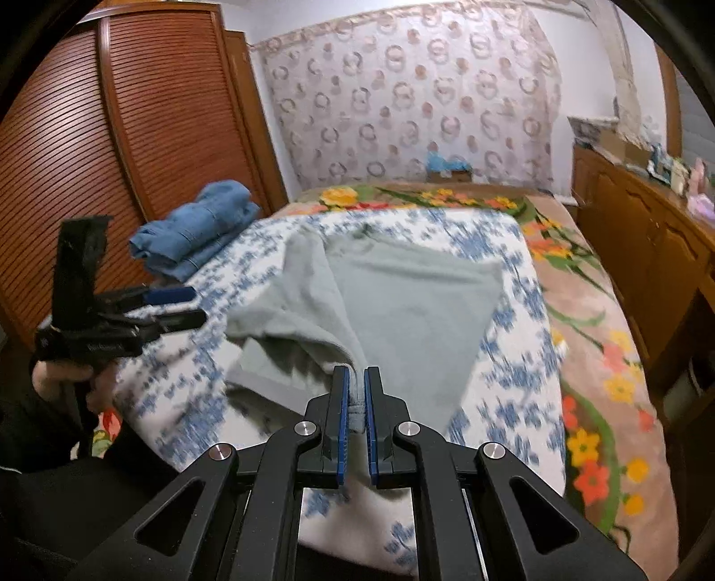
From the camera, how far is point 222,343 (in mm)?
288

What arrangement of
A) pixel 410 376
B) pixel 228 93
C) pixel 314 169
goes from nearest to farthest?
pixel 410 376 → pixel 228 93 → pixel 314 169

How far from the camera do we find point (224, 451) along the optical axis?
66 millimetres

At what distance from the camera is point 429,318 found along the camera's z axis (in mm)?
242

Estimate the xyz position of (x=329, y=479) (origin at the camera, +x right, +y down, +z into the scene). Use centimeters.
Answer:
(-0.6, 4.6, 6.7)

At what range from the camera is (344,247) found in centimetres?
35.2

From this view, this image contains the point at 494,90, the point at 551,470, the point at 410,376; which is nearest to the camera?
the point at 551,470

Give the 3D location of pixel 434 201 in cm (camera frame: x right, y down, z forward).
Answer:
(36.4, -48.6, 115.5)

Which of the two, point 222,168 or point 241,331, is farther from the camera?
point 222,168

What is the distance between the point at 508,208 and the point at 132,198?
1504 mm

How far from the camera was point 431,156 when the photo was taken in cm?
176.9

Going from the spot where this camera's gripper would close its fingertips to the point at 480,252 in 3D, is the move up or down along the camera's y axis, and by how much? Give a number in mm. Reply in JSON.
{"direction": "up", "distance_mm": 109}

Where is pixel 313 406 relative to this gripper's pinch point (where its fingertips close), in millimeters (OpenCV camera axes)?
(-15, -3, -34)

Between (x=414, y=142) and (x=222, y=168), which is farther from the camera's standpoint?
(x=414, y=142)

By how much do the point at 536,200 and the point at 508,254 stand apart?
1.12 metres

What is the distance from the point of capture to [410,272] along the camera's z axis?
0.29 meters

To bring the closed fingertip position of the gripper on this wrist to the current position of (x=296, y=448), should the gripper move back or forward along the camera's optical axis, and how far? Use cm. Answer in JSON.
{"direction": "back", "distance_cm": 5.8}

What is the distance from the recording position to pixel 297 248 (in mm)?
273

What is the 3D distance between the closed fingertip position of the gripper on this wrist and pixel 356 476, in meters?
0.08

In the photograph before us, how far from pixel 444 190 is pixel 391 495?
139.2 cm

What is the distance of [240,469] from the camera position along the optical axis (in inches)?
2.55

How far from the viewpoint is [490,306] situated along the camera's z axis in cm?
24.5

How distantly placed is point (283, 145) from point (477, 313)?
2.40 m

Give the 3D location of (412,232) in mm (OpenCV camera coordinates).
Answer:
(86, -112, 387)

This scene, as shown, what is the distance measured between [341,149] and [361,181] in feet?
1.01

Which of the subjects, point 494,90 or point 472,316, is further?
point 494,90

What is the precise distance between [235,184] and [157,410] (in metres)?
0.46
